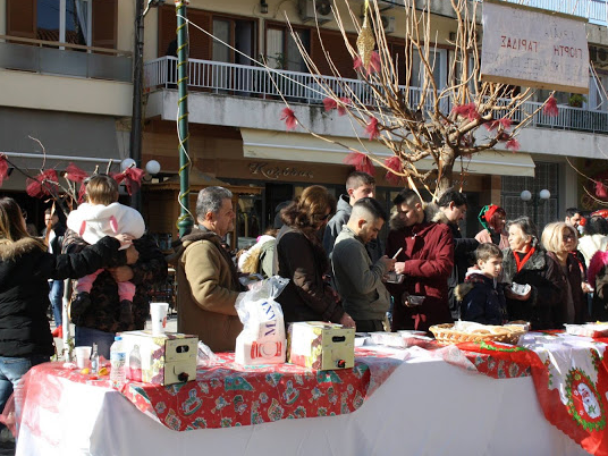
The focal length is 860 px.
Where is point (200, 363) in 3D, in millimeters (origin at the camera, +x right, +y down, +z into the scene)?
(-508, 664, 4220)

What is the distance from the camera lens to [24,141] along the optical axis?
1643 cm

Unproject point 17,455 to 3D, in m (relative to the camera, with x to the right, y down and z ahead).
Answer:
(-1.39, 1.11, 4.21)

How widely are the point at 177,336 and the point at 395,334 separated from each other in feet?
6.45

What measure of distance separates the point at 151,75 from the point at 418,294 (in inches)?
495

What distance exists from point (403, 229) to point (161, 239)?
11.3 meters

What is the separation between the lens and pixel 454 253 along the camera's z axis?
6801 millimetres

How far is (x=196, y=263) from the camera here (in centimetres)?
453

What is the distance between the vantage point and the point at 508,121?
27.0 feet

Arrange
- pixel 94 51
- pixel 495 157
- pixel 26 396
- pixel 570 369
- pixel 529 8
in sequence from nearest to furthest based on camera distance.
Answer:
pixel 26 396 → pixel 570 369 → pixel 529 8 → pixel 94 51 → pixel 495 157

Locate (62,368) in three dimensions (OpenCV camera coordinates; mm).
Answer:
(-1182, 687, 4238)

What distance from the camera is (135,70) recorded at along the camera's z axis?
56.7ft

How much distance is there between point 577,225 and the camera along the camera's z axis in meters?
11.6

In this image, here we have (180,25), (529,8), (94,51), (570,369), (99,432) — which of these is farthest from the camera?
(94,51)

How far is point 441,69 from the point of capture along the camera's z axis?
22.1m

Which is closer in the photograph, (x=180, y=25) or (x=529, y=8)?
(x=529, y=8)

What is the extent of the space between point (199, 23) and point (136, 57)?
1900 millimetres

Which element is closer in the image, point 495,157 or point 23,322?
point 23,322

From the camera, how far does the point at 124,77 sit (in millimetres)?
17468

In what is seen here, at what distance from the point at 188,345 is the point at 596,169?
22.5 meters

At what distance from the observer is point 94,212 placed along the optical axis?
15.7ft

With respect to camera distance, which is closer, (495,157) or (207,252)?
(207,252)

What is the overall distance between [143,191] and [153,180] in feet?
0.99
